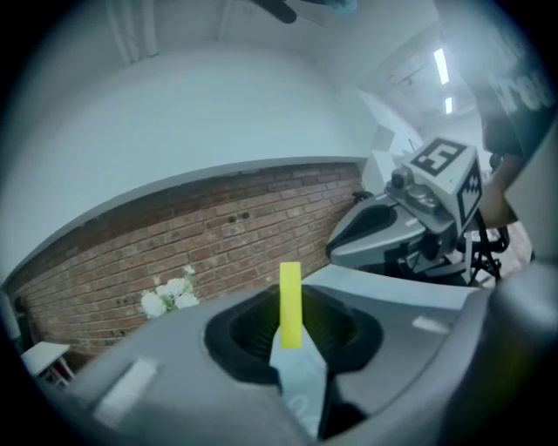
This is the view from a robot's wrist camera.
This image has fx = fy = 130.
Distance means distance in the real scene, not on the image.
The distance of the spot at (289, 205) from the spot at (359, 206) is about 615 mm.
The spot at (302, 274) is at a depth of 756 mm.
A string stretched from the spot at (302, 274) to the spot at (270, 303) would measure 730 mm.
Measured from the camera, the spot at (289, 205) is 778 mm away.
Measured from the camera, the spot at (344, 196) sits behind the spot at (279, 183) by 204 mm.
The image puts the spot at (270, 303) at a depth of 86 mm.
